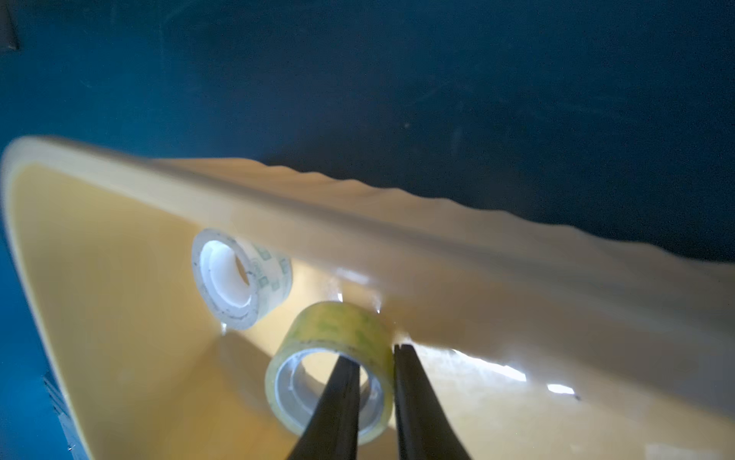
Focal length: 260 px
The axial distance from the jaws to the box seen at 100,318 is 1.1 cm.
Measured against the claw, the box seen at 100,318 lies left.
